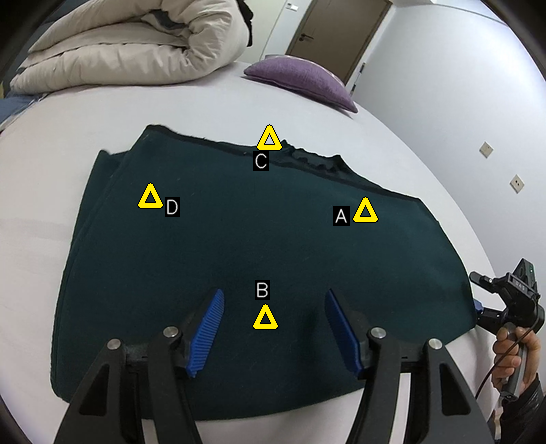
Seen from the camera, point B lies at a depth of 12.3 cm.
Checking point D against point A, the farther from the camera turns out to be point A.
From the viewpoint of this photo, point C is 30.8 cm away.
